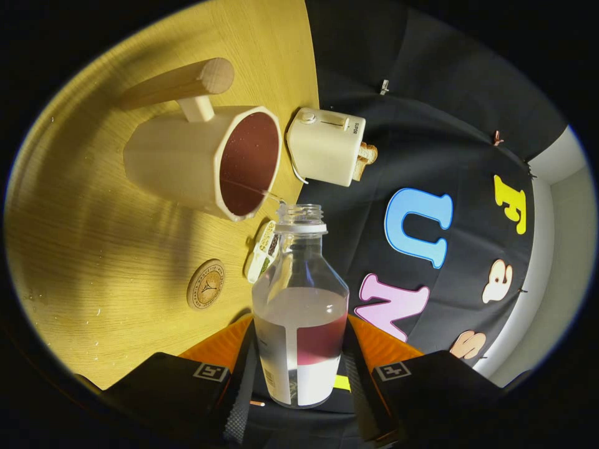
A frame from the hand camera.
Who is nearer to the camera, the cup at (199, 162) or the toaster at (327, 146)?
cup
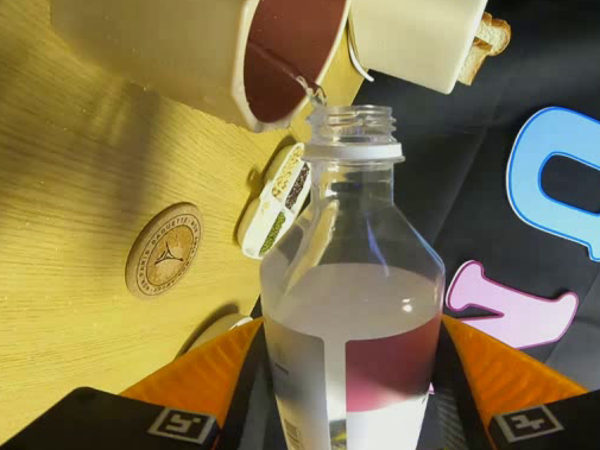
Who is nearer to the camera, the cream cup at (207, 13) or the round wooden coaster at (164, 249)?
cream cup
